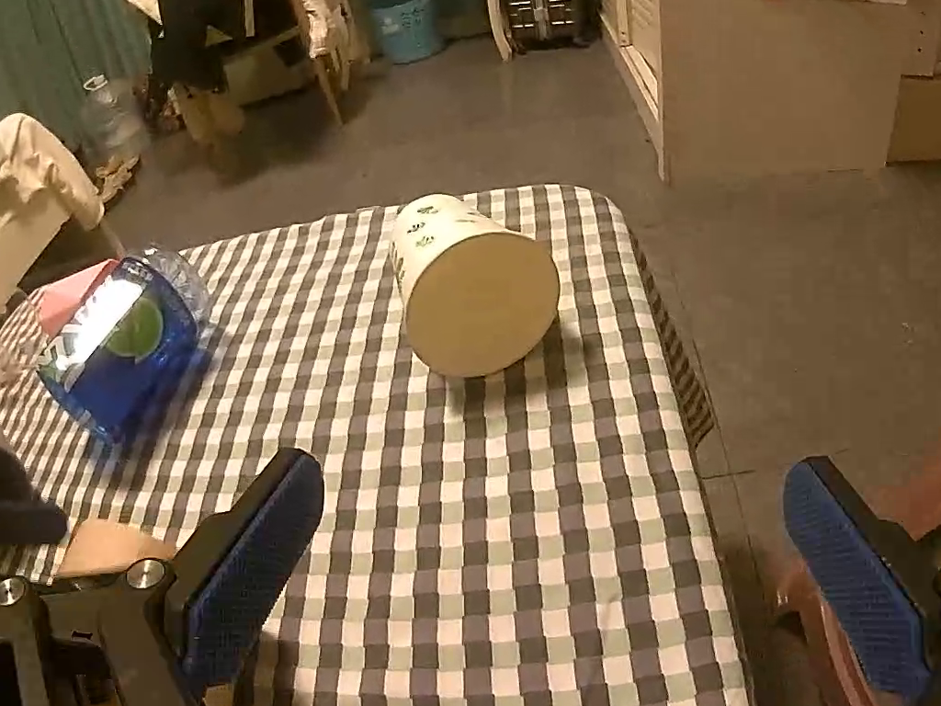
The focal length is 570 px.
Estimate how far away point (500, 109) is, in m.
1.758
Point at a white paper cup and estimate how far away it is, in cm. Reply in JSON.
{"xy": [481, 288], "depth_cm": 23.9}
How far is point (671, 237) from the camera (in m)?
1.163
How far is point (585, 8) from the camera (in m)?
2.073
